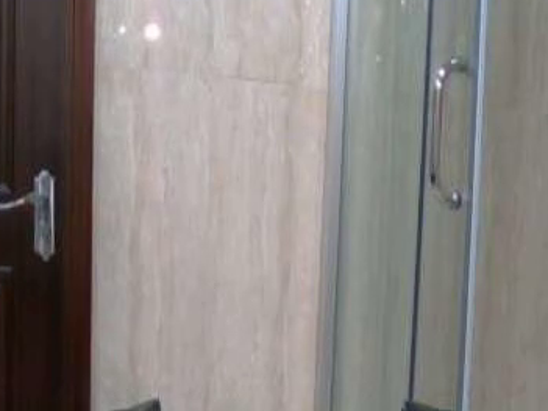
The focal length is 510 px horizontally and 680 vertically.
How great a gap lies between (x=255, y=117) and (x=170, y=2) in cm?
25.9

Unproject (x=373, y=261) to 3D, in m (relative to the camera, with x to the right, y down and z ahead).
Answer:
(0.228, 0.097, 1.165)

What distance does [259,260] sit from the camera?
3.775 feet

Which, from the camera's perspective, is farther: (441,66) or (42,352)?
(42,352)

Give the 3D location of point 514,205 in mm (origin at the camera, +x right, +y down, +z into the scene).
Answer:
(619, 1, 1324)

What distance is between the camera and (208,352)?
1.122m

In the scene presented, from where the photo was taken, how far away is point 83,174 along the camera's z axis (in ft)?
3.413

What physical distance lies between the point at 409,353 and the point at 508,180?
0.663 meters

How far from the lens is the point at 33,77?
112.4 centimetres

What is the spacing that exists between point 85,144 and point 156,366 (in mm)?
388

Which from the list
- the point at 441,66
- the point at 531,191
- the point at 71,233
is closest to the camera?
the point at 441,66

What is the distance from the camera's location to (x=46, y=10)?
1130 mm

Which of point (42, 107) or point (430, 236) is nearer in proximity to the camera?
point (430, 236)

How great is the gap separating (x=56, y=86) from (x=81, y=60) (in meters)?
0.136

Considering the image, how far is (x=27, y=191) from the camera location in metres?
1.121

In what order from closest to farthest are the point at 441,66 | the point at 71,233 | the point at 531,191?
the point at 441,66 → the point at 71,233 → the point at 531,191

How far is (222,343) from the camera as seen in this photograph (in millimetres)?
1129

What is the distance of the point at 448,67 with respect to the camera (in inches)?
29.98

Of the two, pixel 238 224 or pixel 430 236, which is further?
pixel 238 224

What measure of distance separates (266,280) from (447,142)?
52.0cm

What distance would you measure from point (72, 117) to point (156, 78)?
0.611ft

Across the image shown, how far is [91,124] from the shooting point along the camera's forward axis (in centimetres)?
104.3

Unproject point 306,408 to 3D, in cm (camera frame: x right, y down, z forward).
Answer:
(7.6, 35.8, 117.3)
